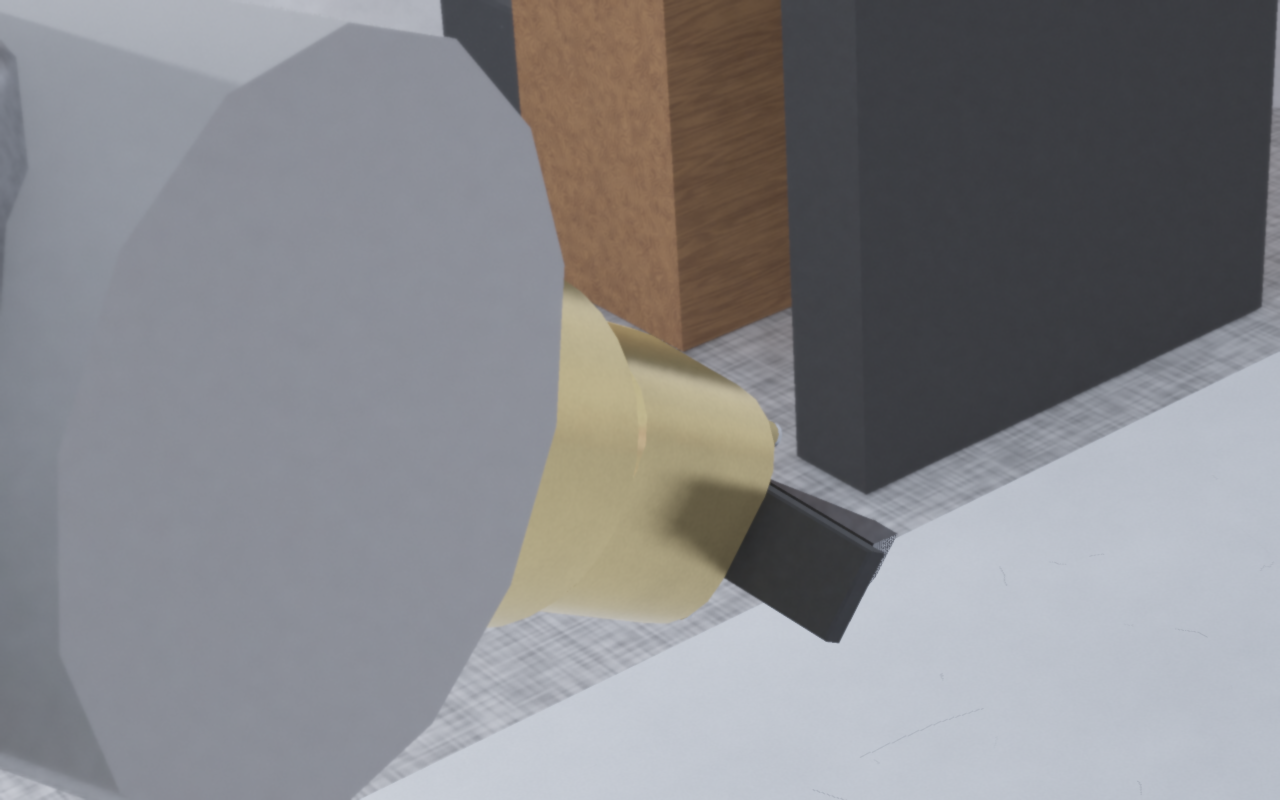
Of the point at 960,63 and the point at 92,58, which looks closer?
the point at 92,58

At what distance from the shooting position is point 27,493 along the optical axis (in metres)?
0.31

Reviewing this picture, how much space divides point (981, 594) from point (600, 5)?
1.69m

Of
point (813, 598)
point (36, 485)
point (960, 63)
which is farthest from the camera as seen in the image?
point (960, 63)

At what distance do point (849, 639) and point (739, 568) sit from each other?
9.90 inches

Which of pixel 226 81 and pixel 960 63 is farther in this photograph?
pixel 960 63

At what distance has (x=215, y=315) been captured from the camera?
322mm

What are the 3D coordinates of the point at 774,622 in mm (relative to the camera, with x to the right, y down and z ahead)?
(36, 59, 763)

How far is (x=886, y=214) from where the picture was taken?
216.6 centimetres

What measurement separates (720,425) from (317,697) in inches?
5.67

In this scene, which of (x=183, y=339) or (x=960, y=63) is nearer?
(x=183, y=339)

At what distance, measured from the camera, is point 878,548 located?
52.1 cm

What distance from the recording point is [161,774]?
0.33 meters

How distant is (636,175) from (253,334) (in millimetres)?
2137

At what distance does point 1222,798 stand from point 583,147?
1861mm

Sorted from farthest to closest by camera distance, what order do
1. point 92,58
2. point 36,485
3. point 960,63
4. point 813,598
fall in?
point 960,63 > point 813,598 > point 92,58 > point 36,485

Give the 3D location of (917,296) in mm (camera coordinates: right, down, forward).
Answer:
(214, -80, 2221)

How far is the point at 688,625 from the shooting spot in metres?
2.12

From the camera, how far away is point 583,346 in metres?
0.45

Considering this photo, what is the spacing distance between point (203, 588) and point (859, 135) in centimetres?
181.3

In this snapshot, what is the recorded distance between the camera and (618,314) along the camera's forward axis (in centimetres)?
255.8

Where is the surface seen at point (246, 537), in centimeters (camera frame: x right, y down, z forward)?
(-4.6, 1.6, 33.6)

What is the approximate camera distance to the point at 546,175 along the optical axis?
101.37 inches
